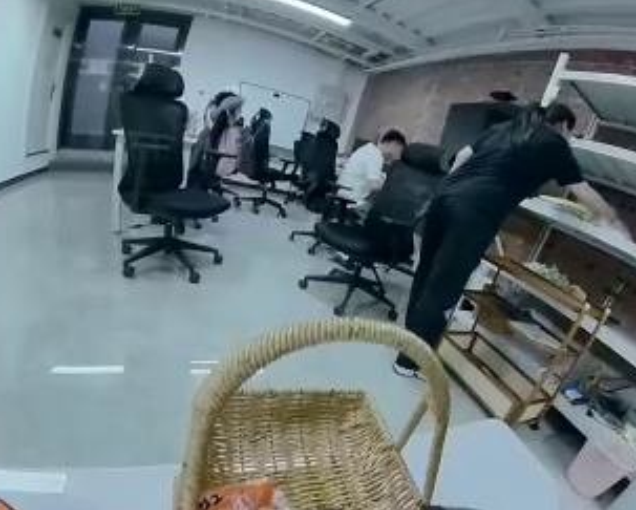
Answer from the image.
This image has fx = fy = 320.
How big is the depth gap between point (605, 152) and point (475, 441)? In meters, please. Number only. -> 0.73
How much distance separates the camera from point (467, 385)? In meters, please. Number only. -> 1.40
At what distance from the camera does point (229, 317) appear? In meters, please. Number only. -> 1.60
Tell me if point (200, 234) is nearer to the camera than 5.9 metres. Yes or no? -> yes
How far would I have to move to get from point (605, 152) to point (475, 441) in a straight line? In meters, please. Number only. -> 1.62
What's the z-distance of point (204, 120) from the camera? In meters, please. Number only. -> 2.74
